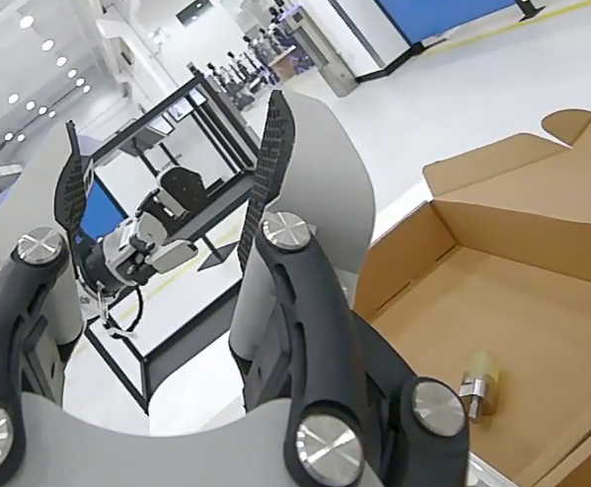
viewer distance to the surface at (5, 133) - 5.475 m.
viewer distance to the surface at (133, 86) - 5.400 m.
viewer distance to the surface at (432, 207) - 0.635 m.
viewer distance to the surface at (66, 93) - 5.598 m.
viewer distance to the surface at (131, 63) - 5.339 m.
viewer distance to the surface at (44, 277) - 0.080 m.
